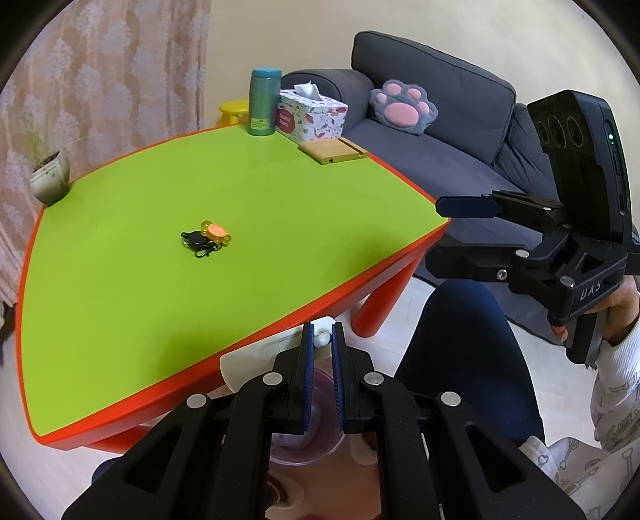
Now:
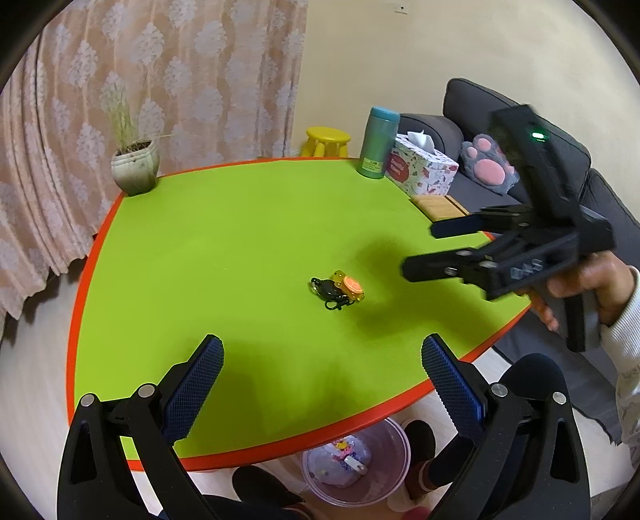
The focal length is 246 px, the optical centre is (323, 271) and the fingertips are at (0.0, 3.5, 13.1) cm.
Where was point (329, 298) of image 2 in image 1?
[197, 248]
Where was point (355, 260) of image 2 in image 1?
[229, 210]
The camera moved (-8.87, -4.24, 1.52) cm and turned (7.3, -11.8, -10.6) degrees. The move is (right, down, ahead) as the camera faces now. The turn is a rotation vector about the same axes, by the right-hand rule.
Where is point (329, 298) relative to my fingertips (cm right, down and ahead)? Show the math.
In image 1: (197, 248)
Lens distortion: too large to triangulate
Estimated depth ≈ 26.2 cm
Right of the camera = (x − centre x) × depth / focal length = (329 − 323) × 26.2 / 246 = 0.6 cm
Down from the camera = (y − centre y) × depth / focal length = (298 − 271) × 26.2 / 246 = 2.9 cm
Offset = (right, down, depth) − fingertips = (0.6, 2.9, 26.2) − (0.0, 3.5, 13.1) = (0.6, -0.6, 13.1) cm
Between the fingers? no
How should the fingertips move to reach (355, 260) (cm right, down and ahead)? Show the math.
In image 1: (229, 210)
Lens distortion: too large to triangulate
Estimated depth ≈ 31.7 cm
Right of the camera = (x − centre x) × depth / focal length = (355 − 323) × 31.7 / 246 = 4.1 cm
Down from the camera = (y − centre y) × depth / focal length = (260 − 271) × 31.7 / 246 = -1.4 cm
Offset = (right, down, depth) − fingertips = (4.1, -1.4, 31.7) − (0.0, 3.5, 13.1) = (4.1, -4.9, 18.6) cm
Between the fingers? no
